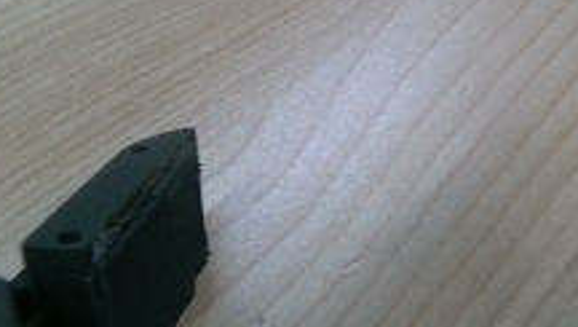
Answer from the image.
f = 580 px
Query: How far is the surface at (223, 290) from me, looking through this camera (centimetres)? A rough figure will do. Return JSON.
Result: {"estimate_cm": 11}
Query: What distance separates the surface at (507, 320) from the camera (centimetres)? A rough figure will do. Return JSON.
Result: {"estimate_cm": 11}
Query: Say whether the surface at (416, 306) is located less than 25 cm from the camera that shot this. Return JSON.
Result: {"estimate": true}
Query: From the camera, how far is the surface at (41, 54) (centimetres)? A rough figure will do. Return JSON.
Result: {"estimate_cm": 13}
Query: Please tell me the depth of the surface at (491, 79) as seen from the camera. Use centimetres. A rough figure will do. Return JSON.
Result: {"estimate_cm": 13}
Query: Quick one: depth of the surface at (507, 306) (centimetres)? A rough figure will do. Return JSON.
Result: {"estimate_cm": 11}
